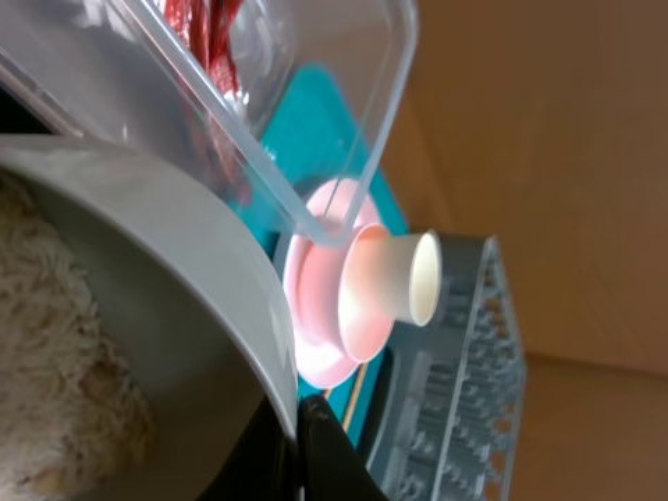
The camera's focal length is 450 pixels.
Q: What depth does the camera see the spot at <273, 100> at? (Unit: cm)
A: Around 33 cm.
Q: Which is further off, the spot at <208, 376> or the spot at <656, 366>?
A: It's the spot at <656, 366>.
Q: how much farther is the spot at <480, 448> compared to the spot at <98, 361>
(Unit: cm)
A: The spot at <480, 448> is farther by 56 cm.
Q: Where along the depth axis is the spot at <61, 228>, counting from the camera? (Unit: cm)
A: The camera is 11 cm from the spot at <61, 228>.
